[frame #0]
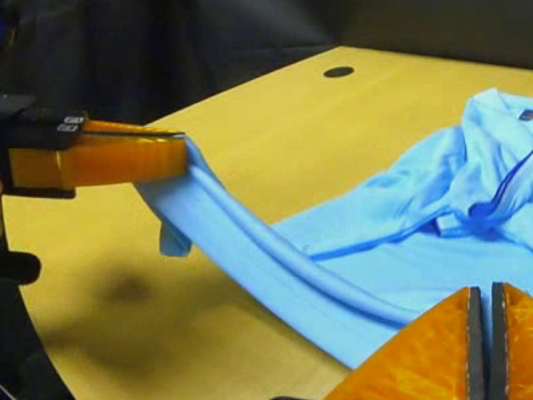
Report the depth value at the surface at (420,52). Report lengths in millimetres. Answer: About 670 millimetres.
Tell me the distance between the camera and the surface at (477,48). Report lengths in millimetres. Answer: About 580 millimetres.
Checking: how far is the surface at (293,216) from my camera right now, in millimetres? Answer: About 383 millimetres.
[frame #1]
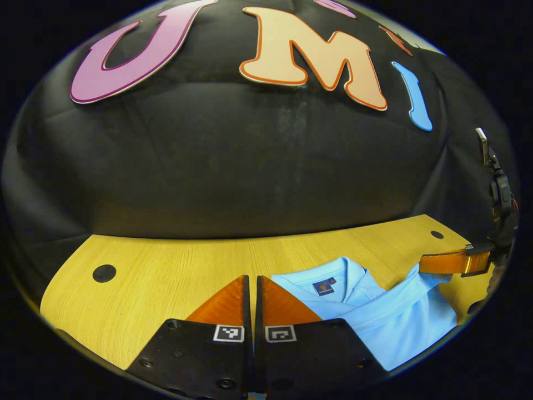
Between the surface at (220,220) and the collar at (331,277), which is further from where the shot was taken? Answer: The surface at (220,220).
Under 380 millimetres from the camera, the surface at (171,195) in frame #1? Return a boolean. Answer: True
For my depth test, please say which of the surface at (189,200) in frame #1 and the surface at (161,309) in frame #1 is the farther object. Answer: The surface at (189,200) in frame #1.
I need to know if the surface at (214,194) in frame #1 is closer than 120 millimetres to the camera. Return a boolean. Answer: False
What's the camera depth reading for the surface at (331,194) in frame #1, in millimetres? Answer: About 325 millimetres.
